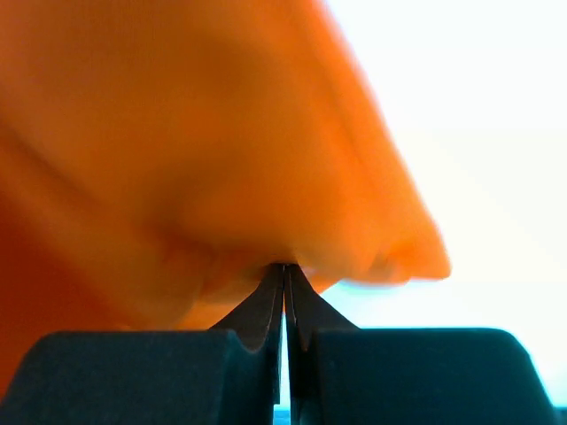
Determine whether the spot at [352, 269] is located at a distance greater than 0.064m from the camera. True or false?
True.
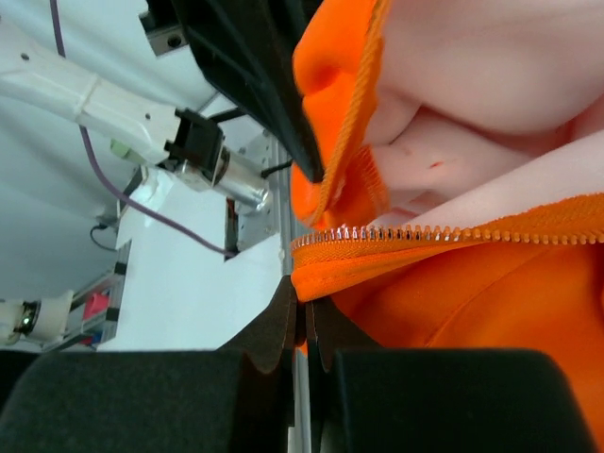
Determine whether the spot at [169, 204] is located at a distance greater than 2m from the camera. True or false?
False.
